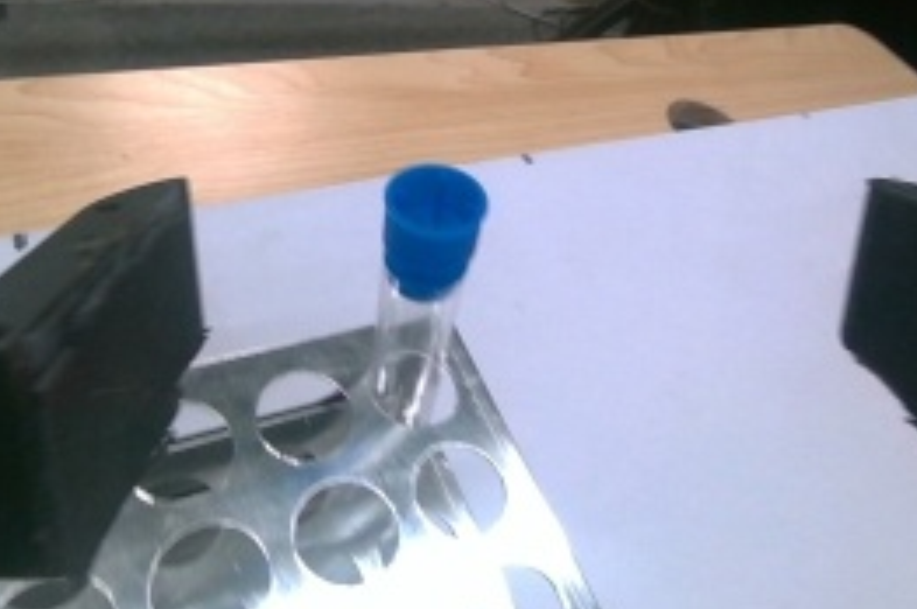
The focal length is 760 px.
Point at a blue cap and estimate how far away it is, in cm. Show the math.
Pixel: (435, 194)
Endpoints: (435, 166), (435, 295)
Span in pixels = 295 - 166 = 129 px
Physical span ≈ 2.2 cm
Distance from the camera = focal length * physical span / span in pixels = 760 * 2.2 / 129 = 13.0 cm
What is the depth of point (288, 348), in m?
0.155
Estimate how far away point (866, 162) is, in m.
0.416
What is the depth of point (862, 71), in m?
0.542
